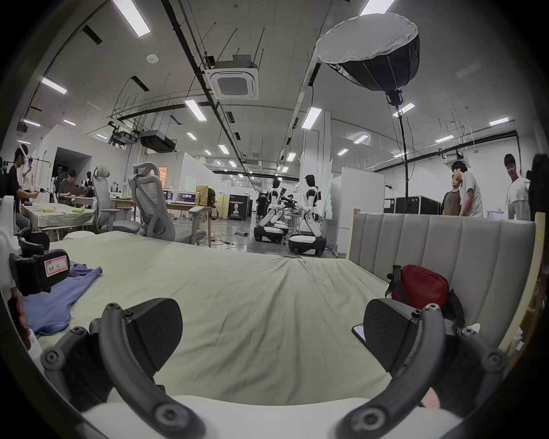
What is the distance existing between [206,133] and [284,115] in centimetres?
354.2

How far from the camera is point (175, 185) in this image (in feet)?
18.96

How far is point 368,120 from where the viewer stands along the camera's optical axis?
5.03 meters

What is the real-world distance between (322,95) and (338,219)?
4.42 meters

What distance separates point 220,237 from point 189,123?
216.94 inches

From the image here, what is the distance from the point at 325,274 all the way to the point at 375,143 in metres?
7.71

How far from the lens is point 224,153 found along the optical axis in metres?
7.17

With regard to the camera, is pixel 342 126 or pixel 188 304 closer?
pixel 188 304

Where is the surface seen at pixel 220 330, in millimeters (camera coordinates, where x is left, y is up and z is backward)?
(133, -270, -324)

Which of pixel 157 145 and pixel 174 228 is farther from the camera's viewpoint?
pixel 157 145

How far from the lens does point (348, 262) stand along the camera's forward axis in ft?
3.29

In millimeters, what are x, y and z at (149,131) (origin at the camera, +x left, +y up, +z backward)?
(4908, 3463, -4500)

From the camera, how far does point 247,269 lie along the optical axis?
2.529 ft

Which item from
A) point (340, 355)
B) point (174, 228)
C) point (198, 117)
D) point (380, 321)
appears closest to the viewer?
point (380, 321)

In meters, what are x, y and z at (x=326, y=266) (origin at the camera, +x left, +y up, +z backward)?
(-0.308, -0.278, -0.914)

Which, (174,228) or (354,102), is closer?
(174,228)

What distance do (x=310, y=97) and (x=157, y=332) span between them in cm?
618.1

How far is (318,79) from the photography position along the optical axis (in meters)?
3.54

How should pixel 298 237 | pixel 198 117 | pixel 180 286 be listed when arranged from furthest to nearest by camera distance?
1. pixel 198 117
2. pixel 298 237
3. pixel 180 286

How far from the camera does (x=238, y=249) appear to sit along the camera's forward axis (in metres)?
2.91

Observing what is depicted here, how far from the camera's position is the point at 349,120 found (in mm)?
5454

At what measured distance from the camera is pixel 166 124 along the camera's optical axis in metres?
5.25

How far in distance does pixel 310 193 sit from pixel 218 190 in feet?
18.21
